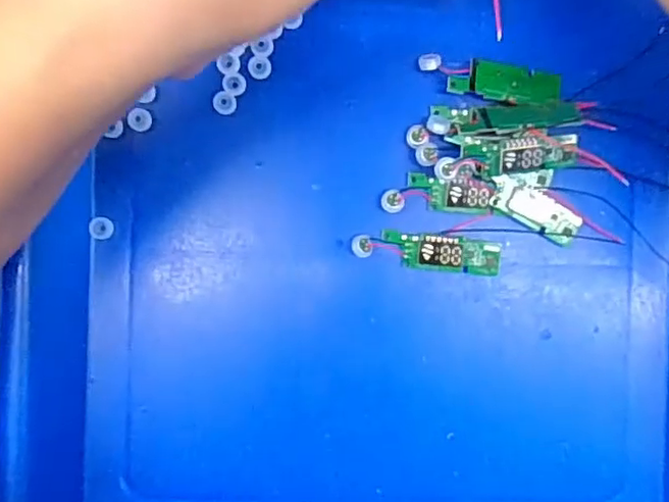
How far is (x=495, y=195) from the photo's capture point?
8.58 inches

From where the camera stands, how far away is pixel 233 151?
8.81 inches

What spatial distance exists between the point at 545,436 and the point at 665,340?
0.057 meters

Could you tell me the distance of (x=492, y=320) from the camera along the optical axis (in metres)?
0.226

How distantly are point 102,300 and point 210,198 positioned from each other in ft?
0.172

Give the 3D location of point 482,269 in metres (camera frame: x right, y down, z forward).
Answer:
(0.053, 0.007, 0.220)

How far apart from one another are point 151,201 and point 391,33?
104 mm

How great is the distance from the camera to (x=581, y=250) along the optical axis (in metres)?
0.225

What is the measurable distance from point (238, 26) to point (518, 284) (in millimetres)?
138

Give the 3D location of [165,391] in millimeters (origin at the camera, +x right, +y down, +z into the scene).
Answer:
(-60, 50, 226)

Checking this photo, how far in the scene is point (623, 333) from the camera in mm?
227

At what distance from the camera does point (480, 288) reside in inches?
8.87

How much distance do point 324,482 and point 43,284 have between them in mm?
118

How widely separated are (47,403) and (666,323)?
0.219 meters

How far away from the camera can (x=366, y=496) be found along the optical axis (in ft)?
0.743

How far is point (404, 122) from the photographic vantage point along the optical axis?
221mm

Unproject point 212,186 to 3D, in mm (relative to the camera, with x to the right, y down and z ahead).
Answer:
(-43, -23, 225)

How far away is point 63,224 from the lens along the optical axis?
21.4 centimetres
